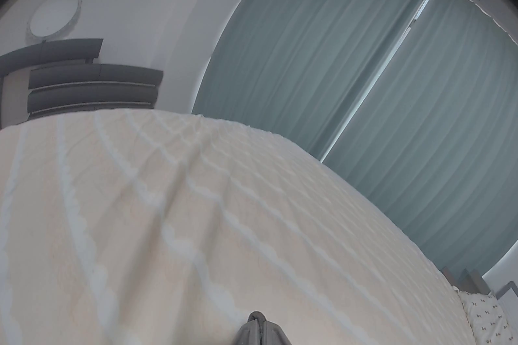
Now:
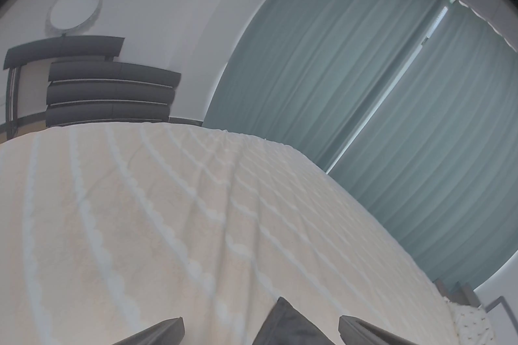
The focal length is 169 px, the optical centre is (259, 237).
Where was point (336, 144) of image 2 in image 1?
[328, 131]
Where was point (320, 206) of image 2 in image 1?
[313, 192]
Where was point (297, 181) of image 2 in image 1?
[285, 165]
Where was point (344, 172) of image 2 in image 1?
[338, 162]
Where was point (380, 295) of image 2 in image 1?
[396, 297]
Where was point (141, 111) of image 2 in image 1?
hidden
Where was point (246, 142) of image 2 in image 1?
[224, 127]
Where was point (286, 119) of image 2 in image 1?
[274, 110]
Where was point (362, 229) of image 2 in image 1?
[364, 217]
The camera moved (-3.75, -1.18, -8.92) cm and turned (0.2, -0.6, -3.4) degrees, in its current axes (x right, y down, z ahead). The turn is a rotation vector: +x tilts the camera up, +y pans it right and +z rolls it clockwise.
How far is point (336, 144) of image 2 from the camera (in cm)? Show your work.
In image 1: (328, 131)
Lens distortion: too large to triangulate
Depth by eye ≈ 118.7 cm
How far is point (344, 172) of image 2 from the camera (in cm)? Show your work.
In image 1: (338, 162)
Lens distortion: too large to triangulate
Depth by eye ≈ 124.4 cm
